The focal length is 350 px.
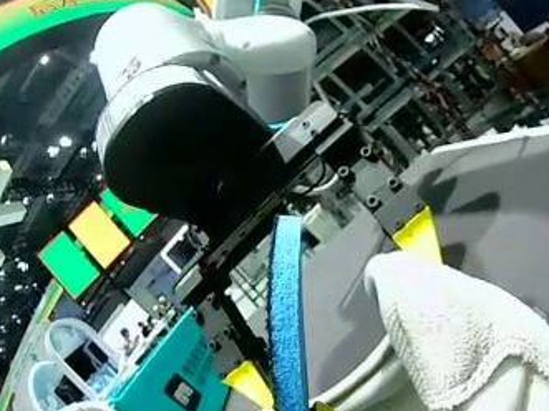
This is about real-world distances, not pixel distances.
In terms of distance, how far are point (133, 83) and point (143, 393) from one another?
0.395 metres

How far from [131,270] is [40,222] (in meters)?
1.971

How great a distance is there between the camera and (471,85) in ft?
7.569

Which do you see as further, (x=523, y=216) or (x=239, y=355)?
(x=523, y=216)

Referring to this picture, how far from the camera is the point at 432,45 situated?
2187 mm

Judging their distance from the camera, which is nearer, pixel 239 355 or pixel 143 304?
pixel 239 355

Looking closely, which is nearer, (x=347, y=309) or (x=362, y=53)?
(x=347, y=309)

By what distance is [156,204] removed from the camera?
172 millimetres

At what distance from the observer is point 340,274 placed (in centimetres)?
58.6

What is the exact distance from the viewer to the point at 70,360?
4163 mm

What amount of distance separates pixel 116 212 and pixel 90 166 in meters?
0.983

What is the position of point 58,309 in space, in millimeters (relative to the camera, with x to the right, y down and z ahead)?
(-3994, 1634, 5340)

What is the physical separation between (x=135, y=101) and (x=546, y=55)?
384.6 cm

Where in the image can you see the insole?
(287, 297)

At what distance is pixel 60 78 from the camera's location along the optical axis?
3964mm

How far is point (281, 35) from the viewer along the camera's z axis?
1.006 ft

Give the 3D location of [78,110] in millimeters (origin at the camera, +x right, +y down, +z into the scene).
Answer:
(-2953, -1570, 4612)

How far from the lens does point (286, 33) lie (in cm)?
30.8
